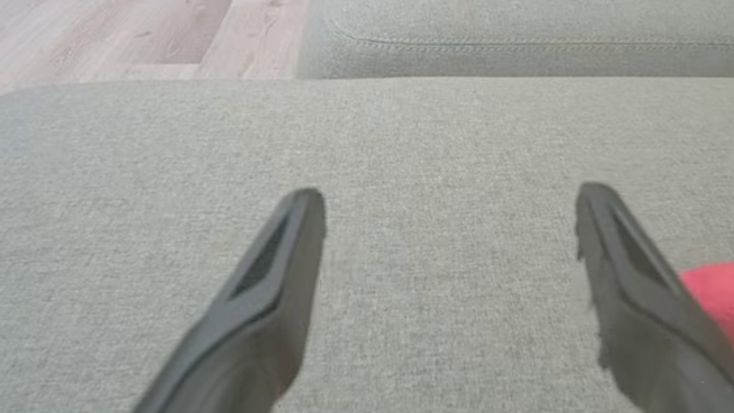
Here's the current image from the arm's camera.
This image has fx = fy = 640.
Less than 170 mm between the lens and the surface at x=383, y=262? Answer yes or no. no
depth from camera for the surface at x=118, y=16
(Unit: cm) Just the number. 148.2
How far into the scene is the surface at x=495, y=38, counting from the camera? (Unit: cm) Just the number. 56.7
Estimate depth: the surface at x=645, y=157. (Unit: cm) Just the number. 32.6
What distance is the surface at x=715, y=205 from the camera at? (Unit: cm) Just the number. 28.7
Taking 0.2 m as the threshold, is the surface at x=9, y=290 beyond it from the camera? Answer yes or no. yes
